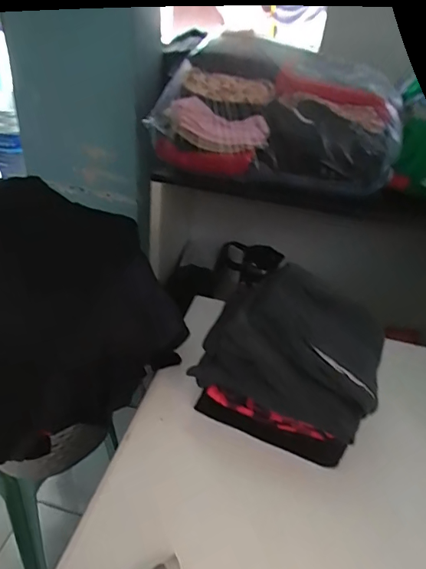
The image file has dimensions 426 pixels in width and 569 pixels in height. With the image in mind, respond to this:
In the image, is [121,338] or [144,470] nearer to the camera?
[144,470]

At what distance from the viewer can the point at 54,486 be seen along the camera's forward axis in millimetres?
1219

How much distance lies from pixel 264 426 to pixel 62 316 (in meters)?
0.459

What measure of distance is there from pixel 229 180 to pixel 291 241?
280mm

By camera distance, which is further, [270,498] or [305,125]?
[305,125]

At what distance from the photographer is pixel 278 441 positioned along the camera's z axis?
641 millimetres

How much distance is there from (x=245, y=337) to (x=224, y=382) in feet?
0.287

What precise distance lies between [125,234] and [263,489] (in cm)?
46.9

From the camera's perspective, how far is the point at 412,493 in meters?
0.621

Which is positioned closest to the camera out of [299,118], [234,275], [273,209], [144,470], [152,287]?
[144,470]

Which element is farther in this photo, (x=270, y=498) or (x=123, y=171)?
(x=123, y=171)

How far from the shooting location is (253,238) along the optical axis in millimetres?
1068

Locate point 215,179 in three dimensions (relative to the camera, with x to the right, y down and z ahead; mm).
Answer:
(5, -193, 832)

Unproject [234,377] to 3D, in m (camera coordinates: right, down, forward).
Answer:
(0.030, 0.132, 0.643)

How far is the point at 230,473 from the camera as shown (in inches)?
25.09

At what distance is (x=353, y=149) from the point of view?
2.364 feet

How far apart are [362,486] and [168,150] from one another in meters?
0.587

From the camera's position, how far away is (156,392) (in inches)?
27.55

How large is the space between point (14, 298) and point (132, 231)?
0.242m

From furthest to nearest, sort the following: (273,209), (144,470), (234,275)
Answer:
(234,275) → (273,209) → (144,470)

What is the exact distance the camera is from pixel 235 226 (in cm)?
102.0

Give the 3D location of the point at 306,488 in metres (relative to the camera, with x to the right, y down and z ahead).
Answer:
(0.130, 0.282, 0.629)

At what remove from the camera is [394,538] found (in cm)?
59.5
